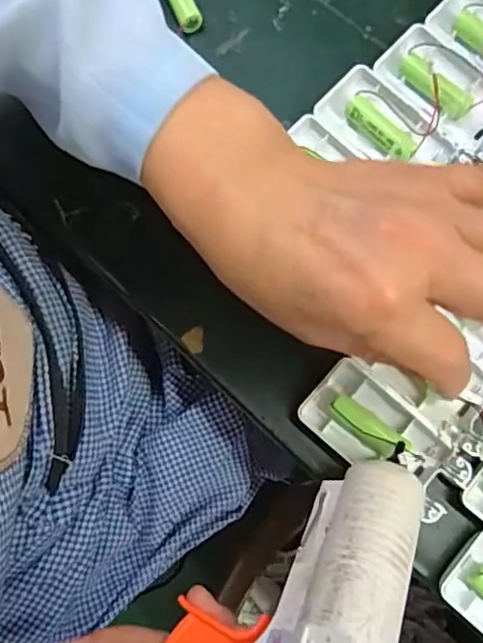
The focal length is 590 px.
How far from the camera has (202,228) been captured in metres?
0.242

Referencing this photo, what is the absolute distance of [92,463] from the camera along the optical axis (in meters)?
0.377

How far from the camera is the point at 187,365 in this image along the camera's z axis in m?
0.402

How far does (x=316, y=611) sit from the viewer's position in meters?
0.225

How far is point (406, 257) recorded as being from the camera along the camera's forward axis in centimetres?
21.4

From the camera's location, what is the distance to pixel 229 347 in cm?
36.2

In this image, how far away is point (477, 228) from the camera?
0.723 feet

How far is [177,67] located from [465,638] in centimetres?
88.5

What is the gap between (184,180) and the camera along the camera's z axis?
0.238 m

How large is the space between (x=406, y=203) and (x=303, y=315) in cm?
5.7

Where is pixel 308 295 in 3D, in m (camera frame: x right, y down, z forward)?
(0.026, -0.009, 0.223)

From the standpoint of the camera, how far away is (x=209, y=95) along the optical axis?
0.803 ft

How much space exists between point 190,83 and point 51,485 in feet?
0.759

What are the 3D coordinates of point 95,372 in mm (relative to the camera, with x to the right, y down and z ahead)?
(-97, 37, 401)

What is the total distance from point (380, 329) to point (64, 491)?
237mm

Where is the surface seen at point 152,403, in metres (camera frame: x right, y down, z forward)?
(-0.064, 0.062, 0.433)

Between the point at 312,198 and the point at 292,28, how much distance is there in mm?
210
